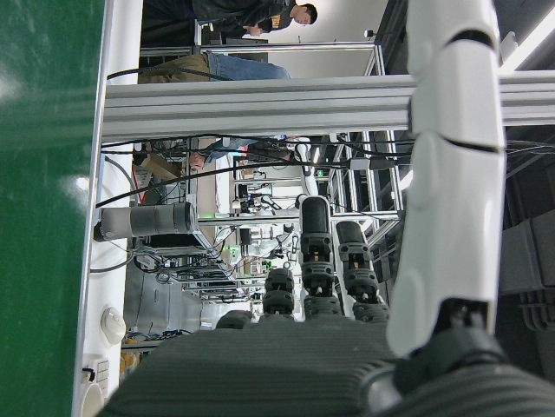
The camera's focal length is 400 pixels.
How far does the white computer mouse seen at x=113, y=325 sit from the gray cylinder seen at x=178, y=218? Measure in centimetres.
30.8 centimetres
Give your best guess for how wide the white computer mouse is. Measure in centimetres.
5.8 centimetres
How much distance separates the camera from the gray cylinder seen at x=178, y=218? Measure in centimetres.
89.3 centimetres
